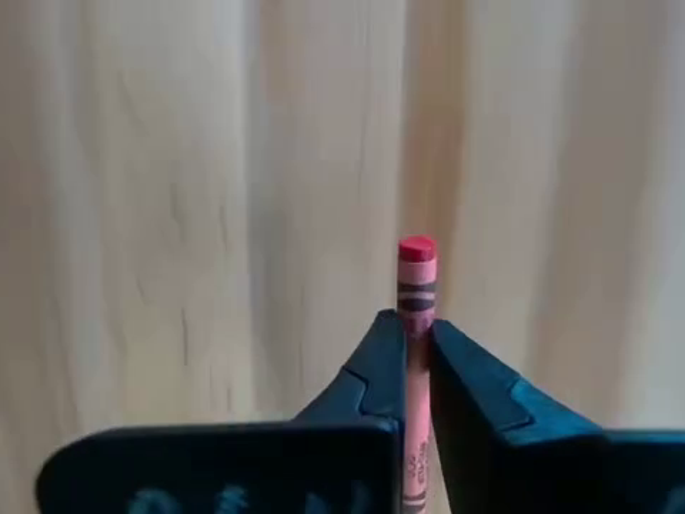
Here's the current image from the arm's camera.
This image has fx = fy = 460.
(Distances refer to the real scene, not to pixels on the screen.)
distance from the spot at pixel <642, 79> to the spot at pixel <475, 146>?
4.6 centimeters

Nearer to camera: the spot at pixel <684, 240>, or the red crayon at <415, 279>?
The red crayon at <415, 279>

depth from camera for the wrapped shaft at <415, 327>
9.8 centimeters

Please estimate how far the wrapped shaft at <415, 327> lies from the spot at pixel <684, 240>.
8.9 centimeters

